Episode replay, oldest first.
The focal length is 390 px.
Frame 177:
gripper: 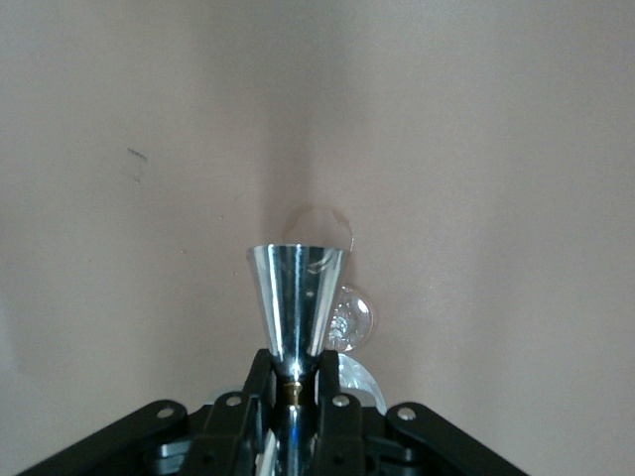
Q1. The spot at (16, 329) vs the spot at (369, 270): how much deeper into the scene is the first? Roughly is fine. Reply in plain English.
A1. Measured from the camera, the spot at (16, 329) sits behind the spot at (369, 270) by 6 cm.

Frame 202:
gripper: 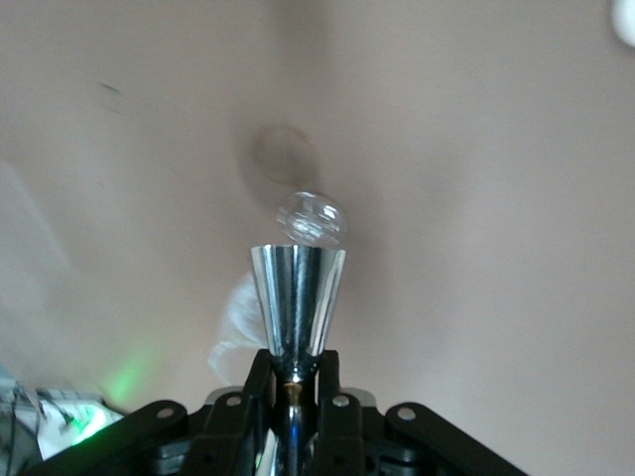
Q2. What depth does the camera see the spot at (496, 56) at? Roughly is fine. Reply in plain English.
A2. The depth of the spot at (496, 56) is 29 cm.

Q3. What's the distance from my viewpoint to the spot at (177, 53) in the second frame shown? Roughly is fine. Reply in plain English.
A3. The camera is separated from the spot at (177, 53) in the second frame shown by 34 cm.

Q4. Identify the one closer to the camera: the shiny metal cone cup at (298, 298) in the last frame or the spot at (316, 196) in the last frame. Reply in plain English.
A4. Of the spot at (316, 196) in the last frame and the shiny metal cone cup at (298, 298) in the last frame, the one nearer the lens is the shiny metal cone cup at (298, 298) in the last frame.

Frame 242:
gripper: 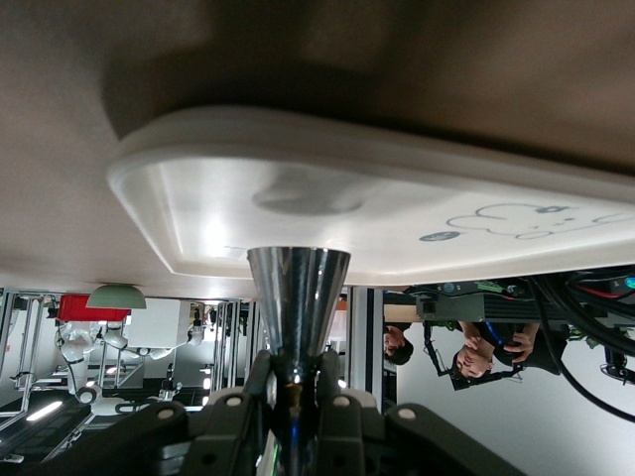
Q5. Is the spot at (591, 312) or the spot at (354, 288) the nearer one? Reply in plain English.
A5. Between the spot at (591, 312) and the spot at (354, 288), the lens is nearest to the spot at (591, 312).

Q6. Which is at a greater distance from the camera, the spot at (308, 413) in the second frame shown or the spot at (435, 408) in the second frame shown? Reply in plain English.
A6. Comparing how far the spot at (308, 413) in the second frame shown and the spot at (435, 408) in the second frame shown are from the camera, the farther is the spot at (435, 408) in the second frame shown.

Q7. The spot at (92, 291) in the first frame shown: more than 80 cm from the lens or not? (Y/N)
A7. N

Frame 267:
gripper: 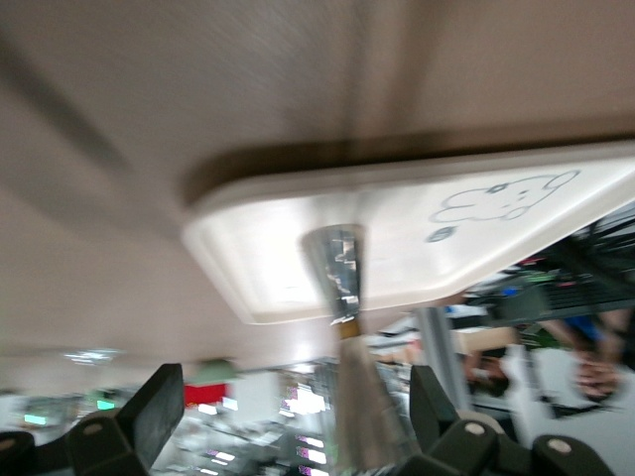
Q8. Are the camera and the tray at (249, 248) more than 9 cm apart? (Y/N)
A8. Y

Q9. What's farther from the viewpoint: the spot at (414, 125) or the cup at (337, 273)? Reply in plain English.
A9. In this photo, of the spot at (414, 125) and the cup at (337, 273), the more distant one is the cup at (337, 273).

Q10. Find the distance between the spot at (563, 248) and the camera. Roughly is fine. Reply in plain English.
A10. The distance between the lens and the spot at (563, 248) is 31 cm.

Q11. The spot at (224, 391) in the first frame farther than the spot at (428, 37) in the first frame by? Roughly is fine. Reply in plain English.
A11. The spot at (224, 391) in the first frame sits deeper in the scene than the spot at (428, 37) in the first frame, by 10 cm.

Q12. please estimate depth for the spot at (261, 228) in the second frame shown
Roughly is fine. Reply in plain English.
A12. In camera coordinates, the spot at (261, 228) in the second frame shown has a depth of 44 cm.

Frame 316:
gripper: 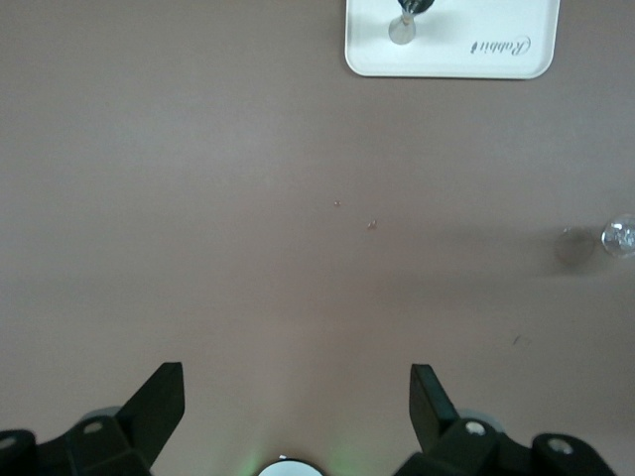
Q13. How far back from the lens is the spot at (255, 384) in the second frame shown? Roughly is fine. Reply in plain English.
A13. The spot at (255, 384) in the second frame shown has a depth from the camera of 13 cm.

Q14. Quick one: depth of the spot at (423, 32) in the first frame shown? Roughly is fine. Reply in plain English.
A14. Seen from the camera, the spot at (423, 32) in the first frame shown lies at a depth of 30 cm.

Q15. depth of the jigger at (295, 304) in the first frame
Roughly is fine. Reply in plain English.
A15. The camera sees the jigger at (295, 304) in the first frame at a depth of 13 cm.

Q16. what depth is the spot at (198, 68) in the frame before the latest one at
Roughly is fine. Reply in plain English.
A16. The spot at (198, 68) in the frame before the latest one is at a depth of 9 cm.

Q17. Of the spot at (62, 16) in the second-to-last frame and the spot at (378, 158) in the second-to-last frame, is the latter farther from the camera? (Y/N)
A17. Y

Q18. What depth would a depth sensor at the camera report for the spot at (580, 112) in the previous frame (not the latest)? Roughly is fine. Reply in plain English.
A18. From where the picture was taken, the spot at (580, 112) in the previous frame (not the latest) is about 14 cm away.

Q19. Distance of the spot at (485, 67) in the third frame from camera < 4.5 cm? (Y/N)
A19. N

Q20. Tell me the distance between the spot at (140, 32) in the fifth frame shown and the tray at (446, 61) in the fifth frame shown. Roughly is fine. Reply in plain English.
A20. The real-world distance between the spot at (140, 32) in the fifth frame shown and the tray at (446, 61) in the fifth frame shown is approximately 47 cm.

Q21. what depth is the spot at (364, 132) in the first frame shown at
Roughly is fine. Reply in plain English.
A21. The picture puts the spot at (364, 132) in the first frame shown at a depth of 32 cm.

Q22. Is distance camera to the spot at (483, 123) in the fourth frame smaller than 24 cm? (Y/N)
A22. Y

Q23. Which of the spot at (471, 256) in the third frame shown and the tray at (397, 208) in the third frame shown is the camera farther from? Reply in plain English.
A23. From the camera's viewpoint, the farther of the spot at (471, 256) in the third frame shown and the tray at (397, 208) in the third frame shown is the spot at (471, 256) in the third frame shown.

